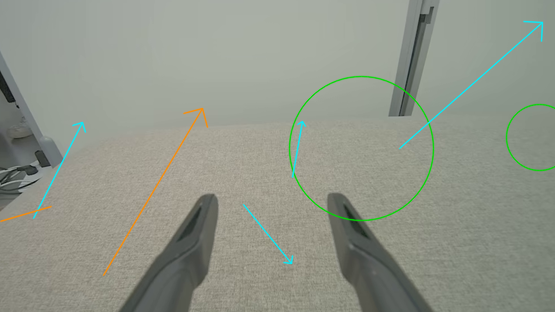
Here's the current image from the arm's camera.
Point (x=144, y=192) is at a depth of 0.292 meters.
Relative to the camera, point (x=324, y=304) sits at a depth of 0.170 meters.
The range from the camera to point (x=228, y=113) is 0.747 meters.
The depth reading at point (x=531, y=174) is 0.273 meters.
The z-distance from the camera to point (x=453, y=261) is 0.189 meters.
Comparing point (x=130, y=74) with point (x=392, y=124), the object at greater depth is point (x=130, y=74).
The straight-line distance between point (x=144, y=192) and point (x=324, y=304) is 0.219 meters.
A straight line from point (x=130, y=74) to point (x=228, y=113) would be 0.255 meters long.
